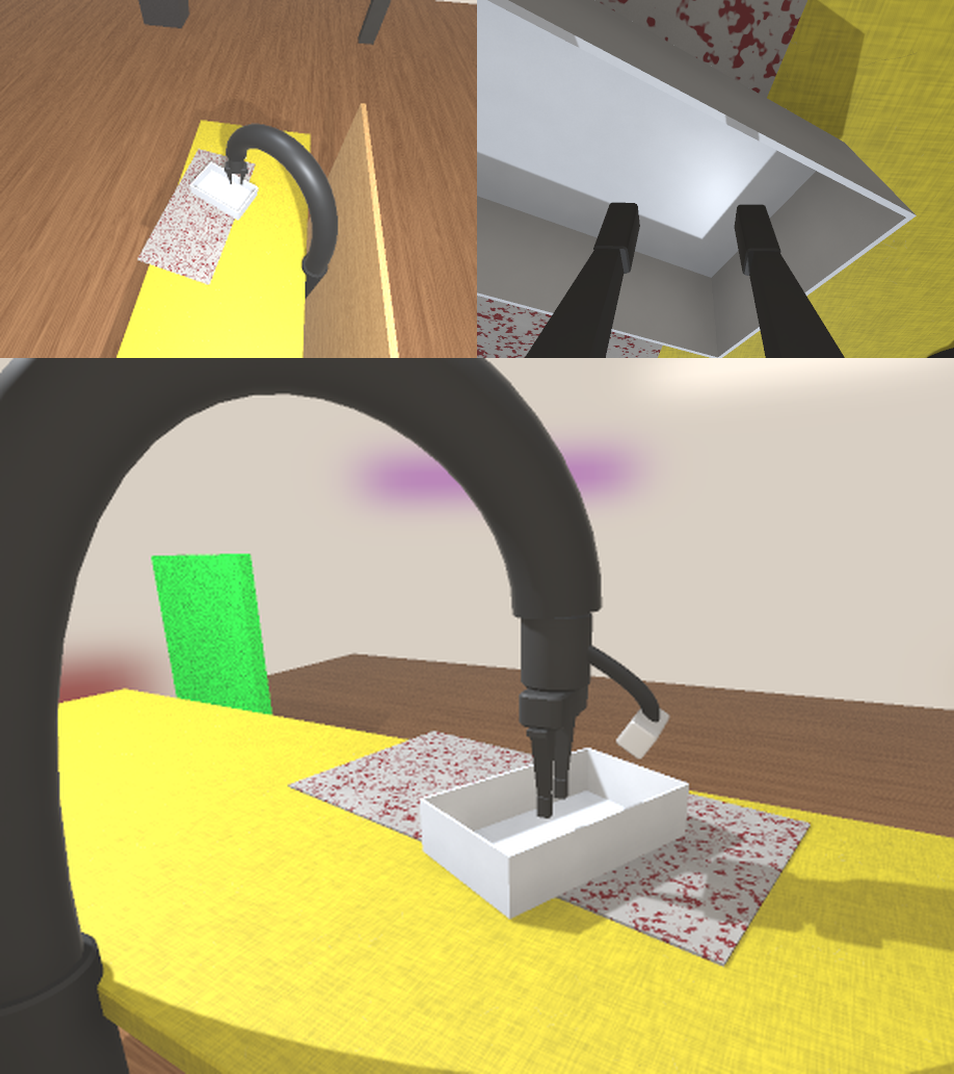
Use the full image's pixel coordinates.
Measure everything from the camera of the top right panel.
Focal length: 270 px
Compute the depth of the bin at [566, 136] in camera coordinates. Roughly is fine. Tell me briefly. From the viewpoint of this photo, the bin at [566, 136] is 14 cm away.
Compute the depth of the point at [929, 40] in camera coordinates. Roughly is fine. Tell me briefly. From the viewpoint of this photo, the point at [929, 40] is 13 cm away.
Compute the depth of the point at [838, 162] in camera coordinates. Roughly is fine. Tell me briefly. From the viewpoint of this photo, the point at [838, 162] is 12 cm away.
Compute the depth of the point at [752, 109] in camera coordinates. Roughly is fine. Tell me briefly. From the viewpoint of this photo, the point at [752, 109] is 11 cm away.
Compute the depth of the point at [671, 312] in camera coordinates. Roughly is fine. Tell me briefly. From the viewpoint of this photo, the point at [671, 312] is 18 cm away.
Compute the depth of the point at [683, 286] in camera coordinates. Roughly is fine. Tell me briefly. From the viewpoint of this photo, the point at [683, 286] is 20 cm away.
